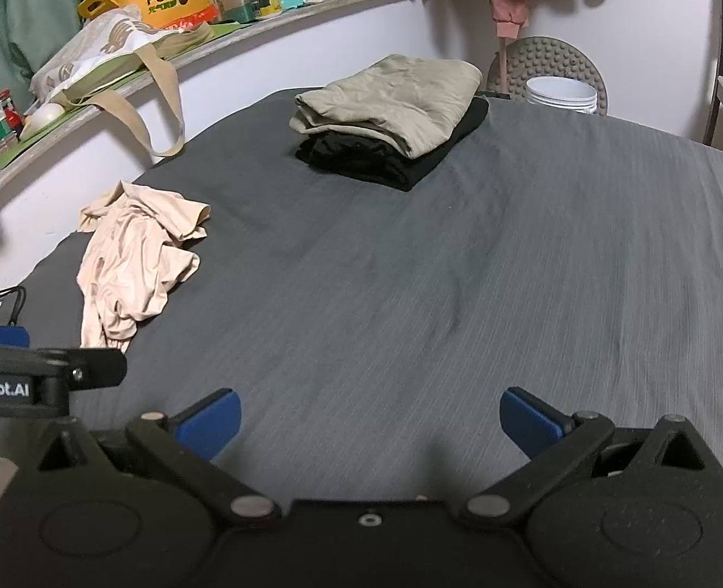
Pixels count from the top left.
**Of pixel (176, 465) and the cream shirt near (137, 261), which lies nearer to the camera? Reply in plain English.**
Pixel (176, 465), by the look of it.

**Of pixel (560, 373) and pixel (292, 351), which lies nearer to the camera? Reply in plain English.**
Pixel (560, 373), by the look of it.

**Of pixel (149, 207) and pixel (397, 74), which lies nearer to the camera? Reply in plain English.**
Pixel (149, 207), by the look of it.

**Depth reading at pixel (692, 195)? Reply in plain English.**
Its depth is about 11.9 inches.

